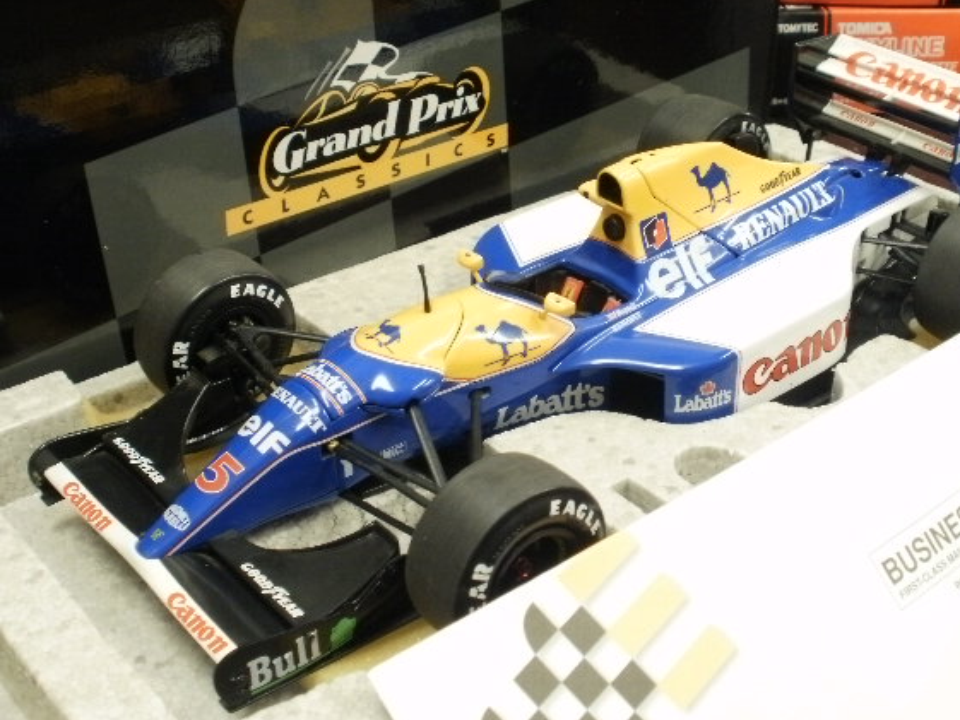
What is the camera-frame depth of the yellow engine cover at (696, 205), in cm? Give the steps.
Edges: (616, 248), (808, 163)
Actual span across the line of sight ≈ 5.2 cm
Apparent span = √((808 − 616)² + (248 − 163)²) = 210 px
Focal length ≈ 1390 px
Depth = focal length × actual span / apparent span = 1390 × 5.2 / 210 = 34.4 cm
